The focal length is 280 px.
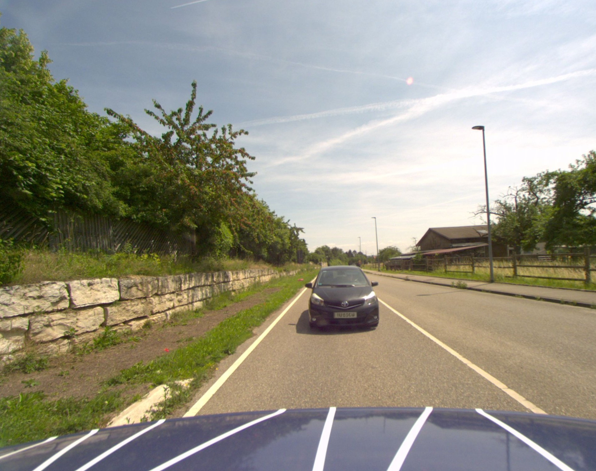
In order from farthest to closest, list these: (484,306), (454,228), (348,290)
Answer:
1. (454,228)
2. (484,306)
3. (348,290)

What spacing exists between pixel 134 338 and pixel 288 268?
96.2ft

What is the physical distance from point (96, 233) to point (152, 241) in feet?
9.27

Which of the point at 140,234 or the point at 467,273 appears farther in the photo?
the point at 467,273

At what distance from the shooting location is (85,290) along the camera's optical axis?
6.09 metres

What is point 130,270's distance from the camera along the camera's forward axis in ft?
27.6

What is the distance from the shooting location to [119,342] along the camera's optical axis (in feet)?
21.8

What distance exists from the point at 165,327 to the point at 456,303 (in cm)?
949

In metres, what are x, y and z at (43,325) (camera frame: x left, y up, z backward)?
(4.19, -1.54, -5.22)

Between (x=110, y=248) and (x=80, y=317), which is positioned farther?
(x=110, y=248)

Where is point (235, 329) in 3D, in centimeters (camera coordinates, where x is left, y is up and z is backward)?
(152, -240, -721)

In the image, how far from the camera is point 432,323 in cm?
687

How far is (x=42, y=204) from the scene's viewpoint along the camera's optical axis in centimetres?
715

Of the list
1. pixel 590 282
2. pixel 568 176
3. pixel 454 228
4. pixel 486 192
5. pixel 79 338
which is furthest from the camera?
pixel 454 228

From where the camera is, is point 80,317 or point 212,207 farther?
point 212,207

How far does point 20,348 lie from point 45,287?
1.12 metres

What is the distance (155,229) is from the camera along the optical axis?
1162 cm

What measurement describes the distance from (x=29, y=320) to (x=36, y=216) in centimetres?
274

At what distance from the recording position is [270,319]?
29.0 ft

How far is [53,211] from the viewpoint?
7.76 meters

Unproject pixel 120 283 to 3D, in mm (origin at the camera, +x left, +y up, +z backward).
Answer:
(4176, -1199, -7344)

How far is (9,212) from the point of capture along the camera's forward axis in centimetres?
697

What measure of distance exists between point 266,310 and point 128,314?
4407 millimetres
